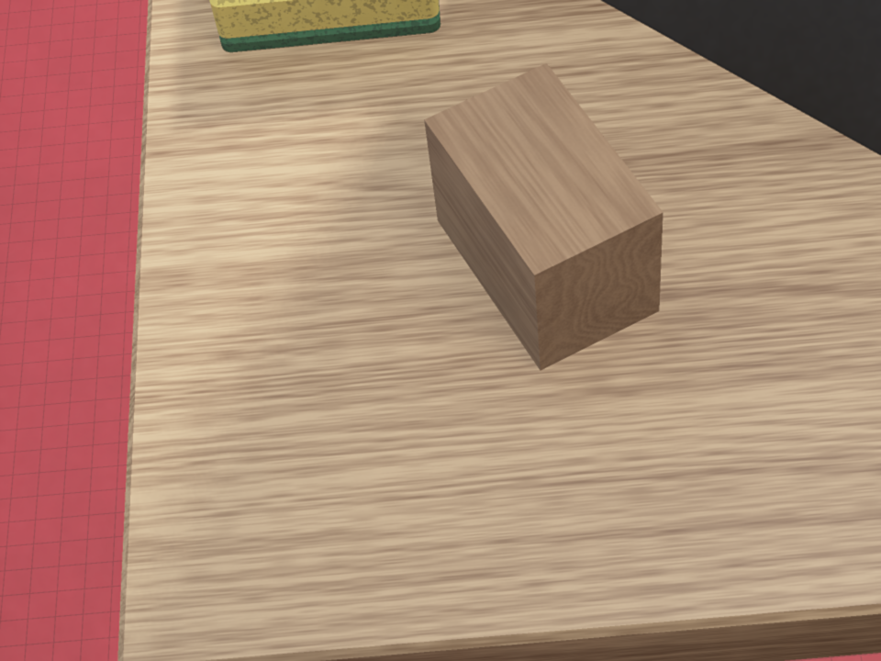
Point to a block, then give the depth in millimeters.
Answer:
[545, 215], 496 millimeters

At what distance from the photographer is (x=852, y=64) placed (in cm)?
53.8

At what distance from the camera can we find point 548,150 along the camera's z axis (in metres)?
0.508

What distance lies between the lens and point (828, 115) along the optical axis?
1.843ft

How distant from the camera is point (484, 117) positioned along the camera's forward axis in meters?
0.517

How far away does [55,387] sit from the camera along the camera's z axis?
4.538 ft

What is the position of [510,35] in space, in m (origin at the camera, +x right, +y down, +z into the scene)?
(0.023, -0.097, 0.597)

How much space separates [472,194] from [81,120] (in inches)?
42.46

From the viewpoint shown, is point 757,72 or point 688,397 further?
point 757,72

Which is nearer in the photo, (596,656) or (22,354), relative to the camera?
(596,656)

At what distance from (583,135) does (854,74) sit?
0.297ft

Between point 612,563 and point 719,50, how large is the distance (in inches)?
7.07

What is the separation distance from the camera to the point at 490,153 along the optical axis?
1.670ft

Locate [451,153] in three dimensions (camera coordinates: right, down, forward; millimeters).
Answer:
(3, -49, 510)

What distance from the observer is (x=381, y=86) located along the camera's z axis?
58.9 cm

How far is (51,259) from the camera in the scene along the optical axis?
4.762 ft

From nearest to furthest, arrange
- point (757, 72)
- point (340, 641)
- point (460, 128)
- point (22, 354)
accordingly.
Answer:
point (340, 641), point (460, 128), point (757, 72), point (22, 354)

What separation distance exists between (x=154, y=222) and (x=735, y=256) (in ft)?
0.586
